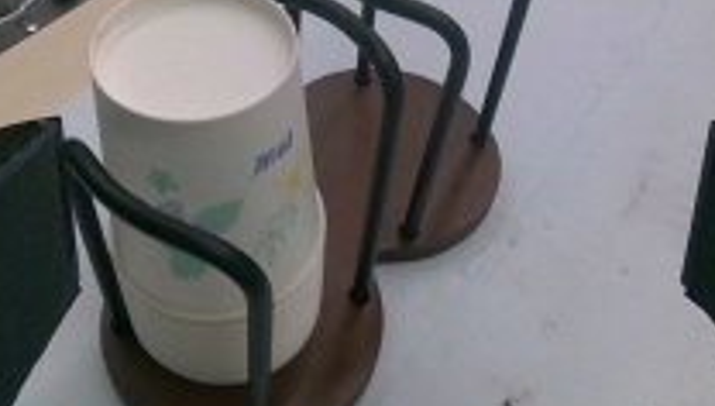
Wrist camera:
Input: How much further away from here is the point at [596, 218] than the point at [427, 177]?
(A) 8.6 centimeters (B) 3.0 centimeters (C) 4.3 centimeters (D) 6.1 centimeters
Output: D
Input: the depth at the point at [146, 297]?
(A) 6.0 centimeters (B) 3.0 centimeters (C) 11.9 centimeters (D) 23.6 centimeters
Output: D
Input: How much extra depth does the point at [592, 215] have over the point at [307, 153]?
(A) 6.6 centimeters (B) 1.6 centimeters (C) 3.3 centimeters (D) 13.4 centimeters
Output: D
